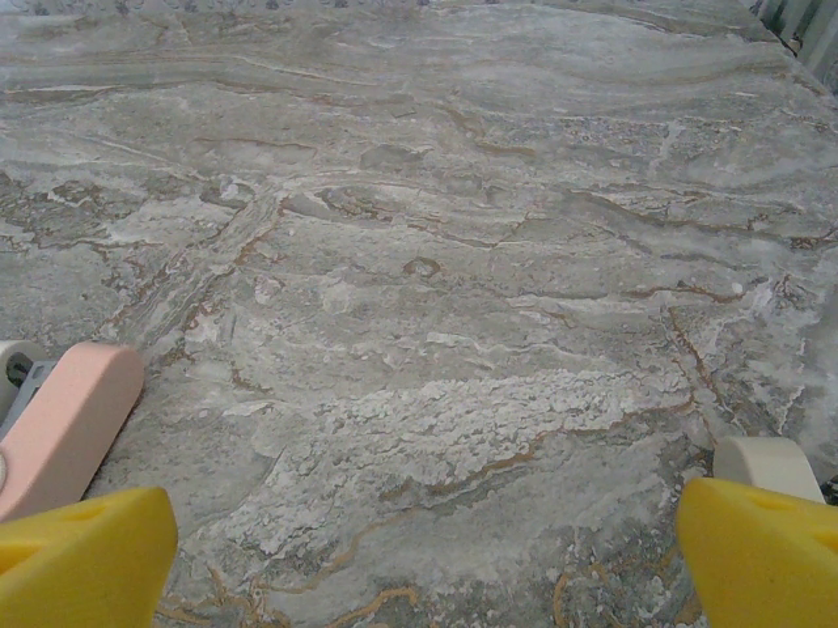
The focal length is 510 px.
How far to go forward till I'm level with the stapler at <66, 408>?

51mm

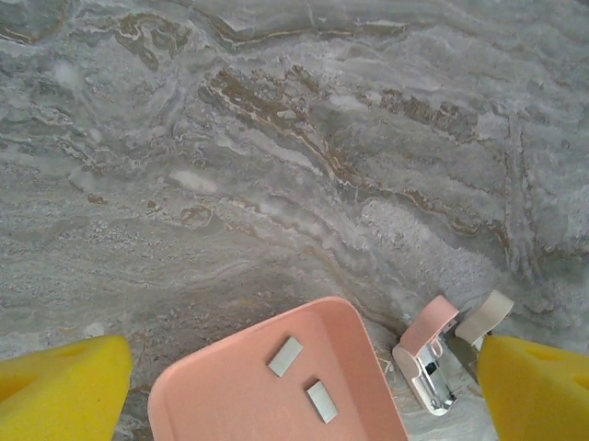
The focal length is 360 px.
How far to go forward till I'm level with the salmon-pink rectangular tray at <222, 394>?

89mm

